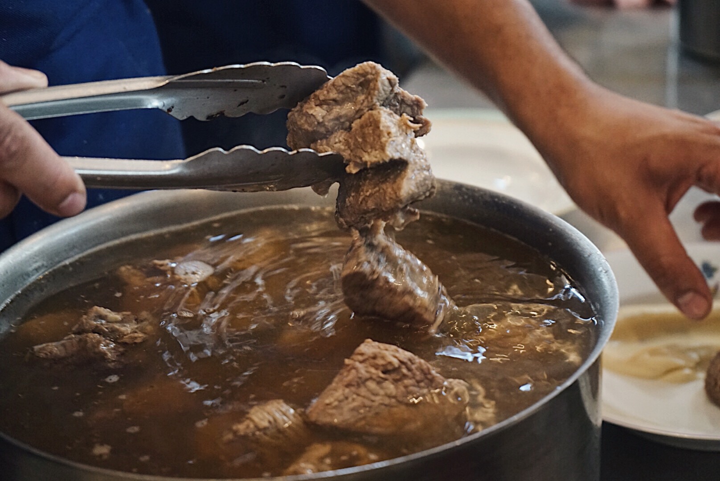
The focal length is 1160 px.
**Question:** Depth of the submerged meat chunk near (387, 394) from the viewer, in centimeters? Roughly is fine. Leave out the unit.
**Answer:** 56

